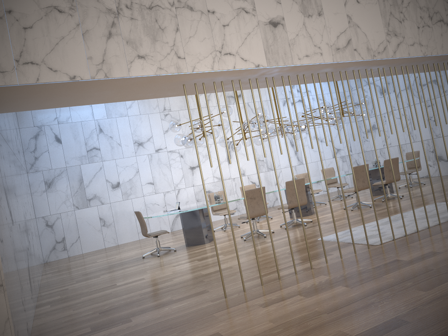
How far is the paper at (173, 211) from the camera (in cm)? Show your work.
Edges: (166, 212), (181, 210)
Actual size ≈ 31.0 cm
Apparent size = sqrt((181 - 166)^2 + (212 - 210)^2) = 15 px
Focal length ≈ 390 px
Depth = focal length * actual size / apparent size = 390 * 31.0 / 15 = 806.0 cm
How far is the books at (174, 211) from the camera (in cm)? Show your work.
Edges: (167, 212), (181, 210)
Actual size ≈ 30.4 cm
Apparent size = sqrt((181 - 167)^2 + (212 - 210)^2) = 14 px
Depth = focal length * actual size / apparent size = 390 * 30.4 / 14 = 846.9 cm
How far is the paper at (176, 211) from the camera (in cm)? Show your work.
Edges: (168, 211), (182, 211)
Actual size ≈ 29.4 cm
Apparent size = 182 - 168 = 14 px
Depth = focal length * actual size / apparent size = 390 * 29.4 / 14 = 819.0 cm
